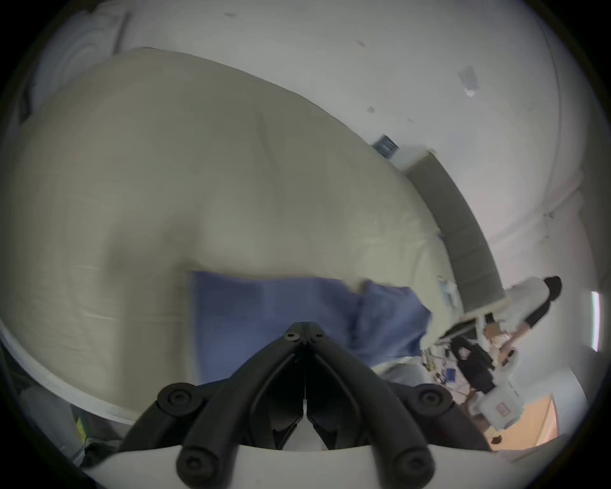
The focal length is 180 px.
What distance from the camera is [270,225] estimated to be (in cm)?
28.1

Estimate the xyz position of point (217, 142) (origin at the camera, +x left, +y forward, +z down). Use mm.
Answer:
(176, 296, -204)

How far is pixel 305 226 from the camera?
0.32 meters

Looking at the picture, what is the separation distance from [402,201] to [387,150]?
630 millimetres

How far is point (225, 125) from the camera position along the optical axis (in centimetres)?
33.3

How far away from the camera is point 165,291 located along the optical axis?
0.517 feet

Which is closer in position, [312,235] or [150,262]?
[150,262]

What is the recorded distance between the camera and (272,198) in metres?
0.31

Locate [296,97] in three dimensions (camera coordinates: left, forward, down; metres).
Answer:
(0.051, 0.782, -0.819)

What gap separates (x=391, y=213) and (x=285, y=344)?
24.24 inches

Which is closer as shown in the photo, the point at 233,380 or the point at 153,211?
the point at 233,380

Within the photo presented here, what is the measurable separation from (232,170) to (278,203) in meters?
0.10

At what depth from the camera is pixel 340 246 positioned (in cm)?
35.2

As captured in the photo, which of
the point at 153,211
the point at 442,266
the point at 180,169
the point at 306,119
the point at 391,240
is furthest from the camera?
the point at 442,266

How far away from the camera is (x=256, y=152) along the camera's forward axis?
1.131ft

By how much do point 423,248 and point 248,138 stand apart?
729 mm

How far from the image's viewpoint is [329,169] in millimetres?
478

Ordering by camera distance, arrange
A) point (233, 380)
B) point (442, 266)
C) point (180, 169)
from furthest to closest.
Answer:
point (442, 266) > point (180, 169) > point (233, 380)

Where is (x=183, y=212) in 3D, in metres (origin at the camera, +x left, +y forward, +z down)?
(0.166, 0.208, -0.045)

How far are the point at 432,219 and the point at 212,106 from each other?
1274 millimetres

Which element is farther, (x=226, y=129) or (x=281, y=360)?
(x=226, y=129)

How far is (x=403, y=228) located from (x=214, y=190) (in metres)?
0.61

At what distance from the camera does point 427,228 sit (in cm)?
80.7
